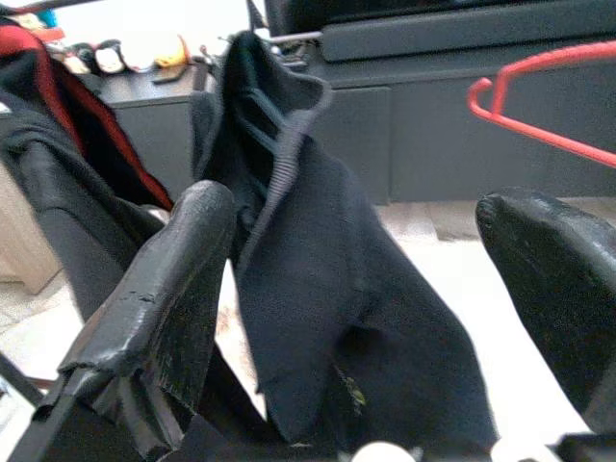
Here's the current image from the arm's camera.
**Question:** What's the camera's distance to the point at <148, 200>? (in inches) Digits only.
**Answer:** 12

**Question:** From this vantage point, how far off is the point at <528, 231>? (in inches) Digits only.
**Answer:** 3

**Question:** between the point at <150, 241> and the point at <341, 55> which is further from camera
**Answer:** point at <341, 55>

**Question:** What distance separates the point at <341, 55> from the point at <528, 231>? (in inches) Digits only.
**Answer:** 36

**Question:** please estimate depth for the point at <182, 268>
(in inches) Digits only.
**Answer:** 3

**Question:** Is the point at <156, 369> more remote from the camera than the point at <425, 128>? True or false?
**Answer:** false

